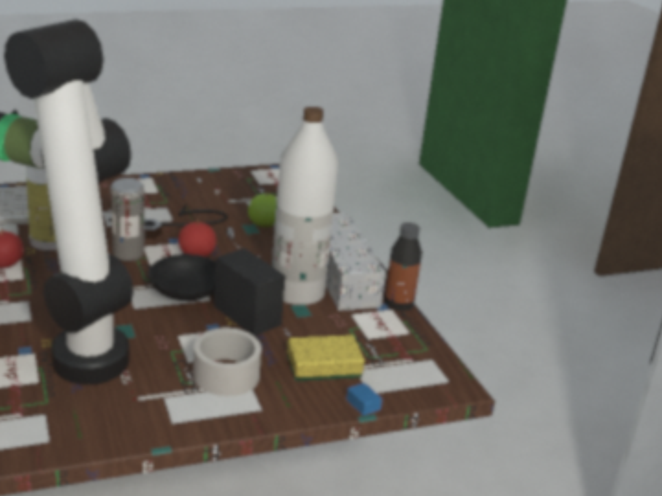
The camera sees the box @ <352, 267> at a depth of 1.4 metres.
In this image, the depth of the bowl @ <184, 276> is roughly 1.5 metres.
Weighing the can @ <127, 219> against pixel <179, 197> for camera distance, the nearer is the can @ <127, 219>.
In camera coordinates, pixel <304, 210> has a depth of 1.4 metres.
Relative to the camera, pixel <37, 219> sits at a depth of 1.5 metres.
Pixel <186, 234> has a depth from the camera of 1.5 metres.
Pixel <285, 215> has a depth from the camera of 1.4 metres.
